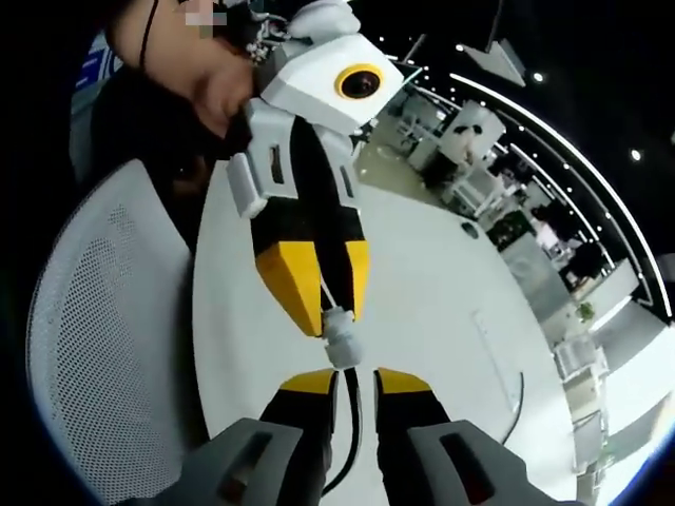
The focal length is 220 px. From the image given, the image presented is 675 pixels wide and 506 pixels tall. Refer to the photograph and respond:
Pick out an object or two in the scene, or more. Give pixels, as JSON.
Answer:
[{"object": "mesh-backed office chair", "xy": [96, 349]}]

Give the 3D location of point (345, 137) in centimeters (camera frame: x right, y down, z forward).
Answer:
(-0.1, -8.5, 13.7)

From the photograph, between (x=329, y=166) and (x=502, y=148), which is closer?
(x=329, y=166)

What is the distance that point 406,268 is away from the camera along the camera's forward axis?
0.475 m

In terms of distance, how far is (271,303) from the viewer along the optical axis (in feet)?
0.941

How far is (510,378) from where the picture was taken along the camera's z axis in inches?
16.18

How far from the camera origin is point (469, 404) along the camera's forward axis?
1.030 feet

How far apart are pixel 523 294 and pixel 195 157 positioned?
1454 millimetres

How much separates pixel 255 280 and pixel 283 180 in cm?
23.4

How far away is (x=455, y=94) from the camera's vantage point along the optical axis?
381.8 cm

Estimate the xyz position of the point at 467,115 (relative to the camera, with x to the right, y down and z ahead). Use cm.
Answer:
(271.7, -331.0, 370.4)

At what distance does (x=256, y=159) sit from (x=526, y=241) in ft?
3.942

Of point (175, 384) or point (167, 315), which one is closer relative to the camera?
point (175, 384)

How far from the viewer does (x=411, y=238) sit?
56.7cm

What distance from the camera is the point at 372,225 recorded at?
1.716 feet

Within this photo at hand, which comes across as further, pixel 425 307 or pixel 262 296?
pixel 425 307

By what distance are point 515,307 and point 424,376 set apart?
63.2 centimetres

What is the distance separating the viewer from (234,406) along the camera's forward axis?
0.599 ft
